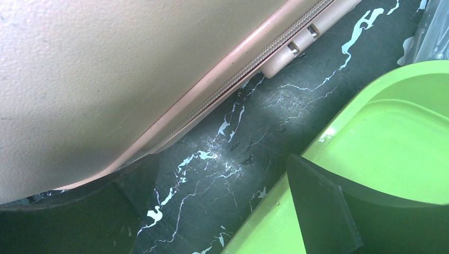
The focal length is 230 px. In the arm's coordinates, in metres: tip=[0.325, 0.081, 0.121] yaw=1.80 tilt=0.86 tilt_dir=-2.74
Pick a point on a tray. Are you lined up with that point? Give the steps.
Tray: at (386, 137)
Going straight down, the gripper lands at: (241, 144)
Offset right in the image ≈ 0.143 m
Offset up in the image ≈ 0.008 m
Image right, in the arm's axes = (cos(yaw), sin(yaw)) = (cos(1.80), sin(1.80)) = (-0.227, 0.974)
Image up, in the arm's axes = (-sin(yaw), cos(yaw)) = (-0.974, -0.227)
Move = offset right × image right + offset up × image up = 0.143 × (-0.227, 0.974) + 0.008 × (-0.974, -0.227) = (-0.040, 0.137) m
Target = tip + move = (0.325, 0.081) + (-0.040, 0.137) = (0.285, 0.218) m
Length of the move = √((-0.040)² + 0.137²) = 0.143 m
Lined up (within 0.02 m)? 0.143 ≥ 0.02, so no
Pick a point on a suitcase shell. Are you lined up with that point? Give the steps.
Suitcase shell: at (106, 69)
Going straight down, the gripper lands at: (241, 144)
Offset right in the image ≈ -0.020 m
Offset up in the image ≈ 0.041 m
Image right, in the arm's axes = (cos(yaw), sin(yaw)) = (cos(1.80), sin(1.80)) = (-0.227, 0.974)
Image up, in the arm's axes = (-sin(yaw), cos(yaw)) = (-0.974, -0.227)
Move = offset right × image right + offset up × image up = -0.020 × (-0.227, 0.974) + 0.041 × (-0.974, -0.227) = (-0.035, -0.029) m
Target = tip + move = (0.325, 0.081) + (-0.035, -0.029) = (0.290, 0.052) m
Length of the move = √((-0.035)² + (-0.029)²) = 0.045 m
Lined up (within 0.02 m)? 0.045 ≥ 0.02, so no
